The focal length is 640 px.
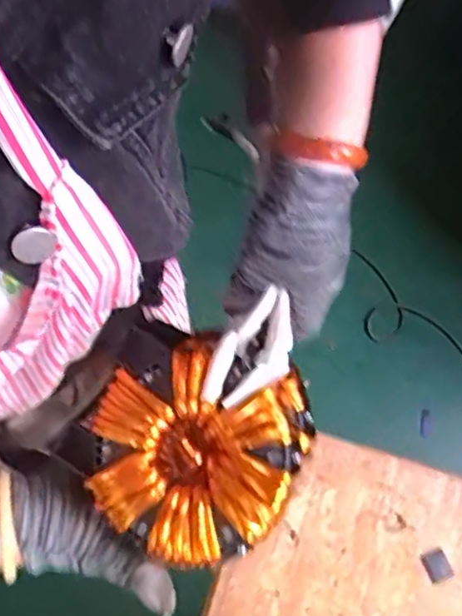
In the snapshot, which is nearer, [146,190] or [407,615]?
[146,190]

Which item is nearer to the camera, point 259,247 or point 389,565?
point 259,247

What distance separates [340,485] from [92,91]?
51.6cm

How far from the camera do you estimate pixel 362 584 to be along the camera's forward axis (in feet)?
2.046

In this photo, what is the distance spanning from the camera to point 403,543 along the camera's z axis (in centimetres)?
64.2

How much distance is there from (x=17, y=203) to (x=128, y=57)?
0.228ft

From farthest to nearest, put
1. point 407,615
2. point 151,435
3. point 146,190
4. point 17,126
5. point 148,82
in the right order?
1. point 407,615
2. point 151,435
3. point 146,190
4. point 148,82
5. point 17,126

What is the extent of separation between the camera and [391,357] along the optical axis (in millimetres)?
1470

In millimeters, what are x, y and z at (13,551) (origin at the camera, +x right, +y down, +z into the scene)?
(-137, 153, 395)

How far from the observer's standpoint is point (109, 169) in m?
0.262

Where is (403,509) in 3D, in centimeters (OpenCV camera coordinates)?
(17.5, 20.6, 65.2)

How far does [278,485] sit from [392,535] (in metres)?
0.320

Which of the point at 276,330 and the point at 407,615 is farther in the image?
the point at 407,615

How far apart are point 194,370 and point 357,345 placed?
3.704 feet

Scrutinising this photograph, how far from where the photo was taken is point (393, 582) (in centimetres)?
62.5

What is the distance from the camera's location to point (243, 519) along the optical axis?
0.375 meters

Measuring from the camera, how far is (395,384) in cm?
144.6

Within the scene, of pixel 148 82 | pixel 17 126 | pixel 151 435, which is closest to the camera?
pixel 17 126

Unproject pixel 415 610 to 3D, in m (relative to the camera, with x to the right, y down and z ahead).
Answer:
(0.179, 0.294, 0.619)

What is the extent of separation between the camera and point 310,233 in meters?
0.396

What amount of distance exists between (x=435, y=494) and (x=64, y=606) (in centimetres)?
85.9

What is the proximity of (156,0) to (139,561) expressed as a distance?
31.5cm

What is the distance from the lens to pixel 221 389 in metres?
0.394
